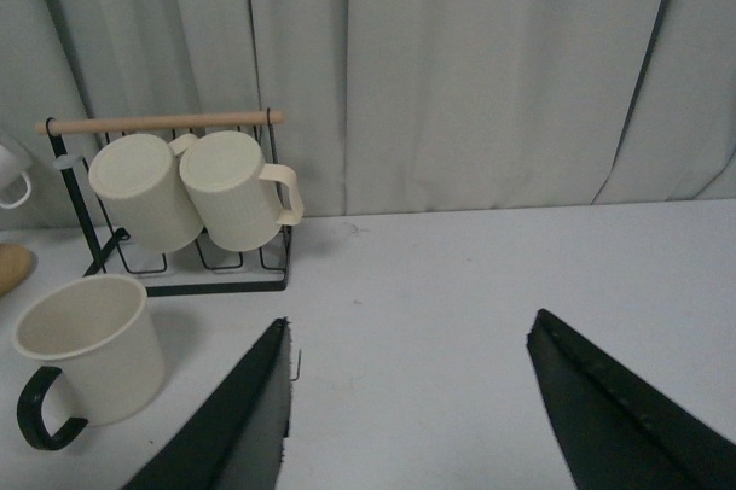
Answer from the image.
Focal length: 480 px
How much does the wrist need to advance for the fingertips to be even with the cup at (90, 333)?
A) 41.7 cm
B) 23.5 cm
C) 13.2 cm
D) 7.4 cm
B
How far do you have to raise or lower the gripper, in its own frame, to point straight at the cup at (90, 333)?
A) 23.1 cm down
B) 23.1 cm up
A
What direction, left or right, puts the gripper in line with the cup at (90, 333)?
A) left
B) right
A
